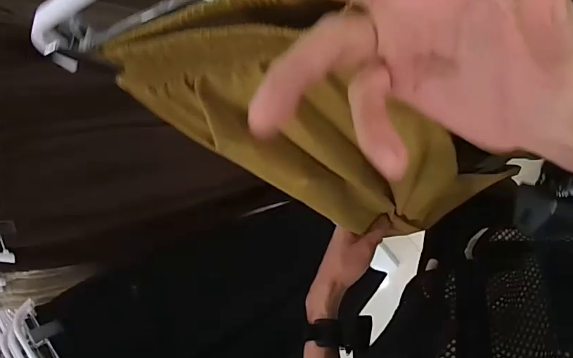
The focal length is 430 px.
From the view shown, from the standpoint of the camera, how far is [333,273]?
0.531 meters

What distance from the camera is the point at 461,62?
16.7 cm

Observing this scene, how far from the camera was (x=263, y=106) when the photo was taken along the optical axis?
126mm

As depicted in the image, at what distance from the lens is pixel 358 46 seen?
0.510 feet
